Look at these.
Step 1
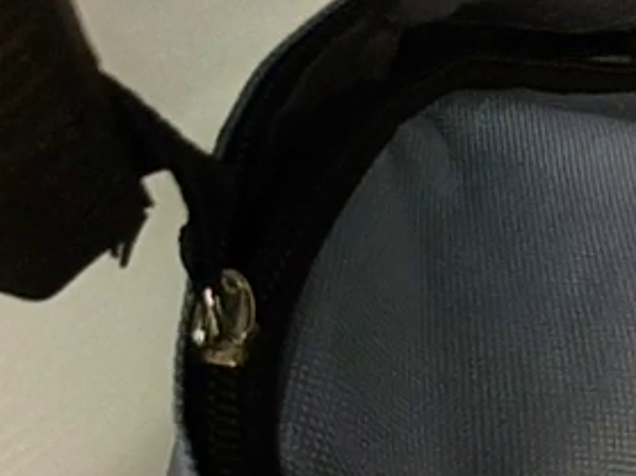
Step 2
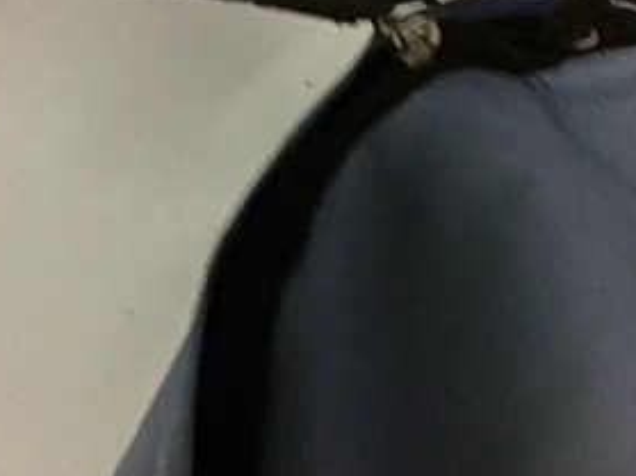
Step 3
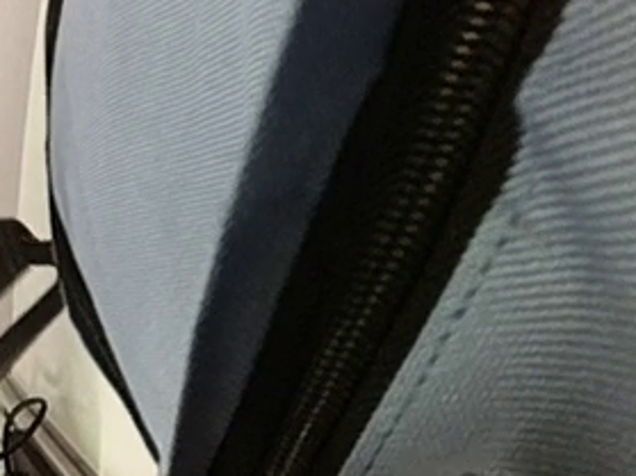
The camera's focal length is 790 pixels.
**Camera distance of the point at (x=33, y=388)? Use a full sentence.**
Looking through the camera, the point at (x=33, y=388) is about 531mm away.

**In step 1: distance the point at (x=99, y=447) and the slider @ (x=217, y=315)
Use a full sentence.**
The 3D distance between the point at (x=99, y=447) and the slider @ (x=217, y=315) comes to 127mm.

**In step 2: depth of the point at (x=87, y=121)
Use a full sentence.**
The point at (x=87, y=121) lies at roughly 305mm from the camera.

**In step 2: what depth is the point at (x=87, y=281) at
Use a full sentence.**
Along the camera's viewing axis, the point at (x=87, y=281) is 277mm out.

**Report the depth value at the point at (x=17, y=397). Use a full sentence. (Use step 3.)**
The distance from the camera to the point at (x=17, y=397) is 550mm.

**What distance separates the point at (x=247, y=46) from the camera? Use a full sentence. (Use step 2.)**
From the lens, the point at (x=247, y=46) is about 325mm away.

